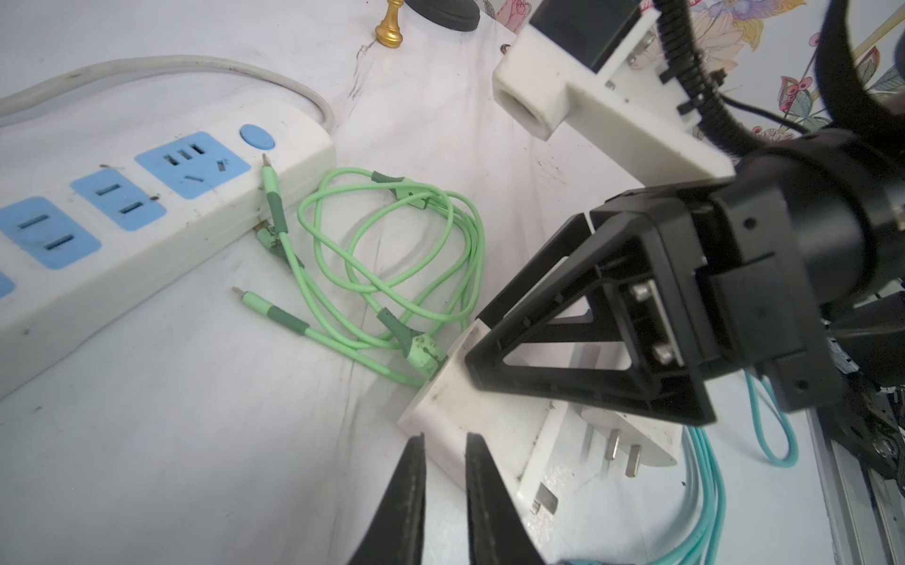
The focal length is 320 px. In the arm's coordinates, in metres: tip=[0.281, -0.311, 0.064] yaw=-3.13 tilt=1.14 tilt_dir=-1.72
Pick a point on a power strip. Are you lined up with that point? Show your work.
Power strip: pixel (105, 230)
Going straight down, the gripper lands at: (408, 477)
Offset right in the picture ≈ -0.131 m
Offset up in the picture ≈ 0.072 m
Picture right, in the arm's axes = (cos(yaw), sin(yaw)) = (cos(-3.13), sin(-3.13)) = (-1.000, -0.012)
Picture up, in the arm's axes = (-sin(yaw), cos(yaw)) = (0.012, -1.000)
Move = offset right × picture right + offset up × picture up = -0.131 × (-1.000, -0.012) + 0.072 × (0.012, -1.000) = (0.132, -0.070) m
Goal = tip + move = (0.281, -0.311) + (0.132, -0.070) = (0.413, -0.381) m
Distance to move = √(0.132² + (-0.070)²) = 0.149 m
Lined up (within 0.02 m)? 0.149 ≥ 0.02, so no
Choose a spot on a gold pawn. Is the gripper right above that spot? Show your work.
Gold pawn: pixel (388, 30)
Going straight down, the gripper lands at: (408, 477)
Offset right in the picture ≈ -0.053 m
Offset up in the picture ≈ 0.368 m
Picture right, in the arm's axes = (cos(yaw), sin(yaw)) = (cos(-3.13), sin(-3.13)) = (-1.000, -0.012)
Picture up, in the arm's axes = (-sin(yaw), cos(yaw)) = (0.012, -1.000)
Move = offset right × picture right + offset up × picture up = -0.053 × (-1.000, -0.012) + 0.368 × (0.012, -1.000) = (0.057, -0.367) m
Goal = tip + move = (0.281, -0.311) + (0.057, -0.367) = (0.338, -0.678) m
Distance to move = √(0.057² + (-0.367)²) = 0.371 m
Lined up (within 0.02 m)? 0.371 ≥ 0.02, so no
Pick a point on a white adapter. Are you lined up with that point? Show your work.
White adapter: pixel (516, 422)
Going straight down, the gripper lands at: (408, 477)
Offset right in the picture ≈ 0.038 m
Offset up in the picture ≈ 0.017 m
Picture right, in the arm's axes = (cos(yaw), sin(yaw)) = (cos(-3.13), sin(-3.13)) = (-1.000, -0.012)
Picture up, in the arm's axes = (-sin(yaw), cos(yaw)) = (0.012, -1.000)
Move = offset right × picture right + offset up × picture up = 0.038 × (-1.000, -0.012) + 0.017 × (0.012, -1.000) = (-0.038, -0.017) m
Goal = tip + move = (0.281, -0.311) + (-0.038, -0.017) = (0.243, -0.328) m
Distance to move = √((-0.038)² + (-0.017)²) = 0.042 m
Lined up (within 0.02 m)? 0.042 ≥ 0.02, so no
